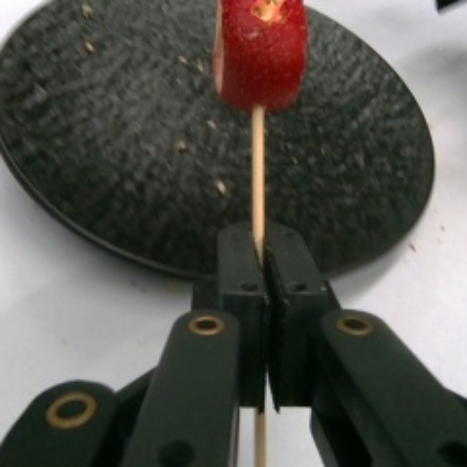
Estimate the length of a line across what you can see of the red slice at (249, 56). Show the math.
True span ≈ 1.9 cm
Opposite edges: (215, 56), (304, 56)
Apparent span = 304 − 215 = 89 px
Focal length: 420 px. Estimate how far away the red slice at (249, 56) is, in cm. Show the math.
Distance from the camera = focal length × true span ÷ apparent span = 420 × 1.9 ÷ 89 = 9.0 cm
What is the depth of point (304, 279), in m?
0.079
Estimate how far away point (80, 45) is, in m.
0.211
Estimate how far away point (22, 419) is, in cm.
5.5
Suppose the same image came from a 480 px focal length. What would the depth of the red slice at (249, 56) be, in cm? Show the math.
Distance from the camera = focal length × true span ÷ apparent span = 480 × 1.9 ÷ 89 = 10.2 cm
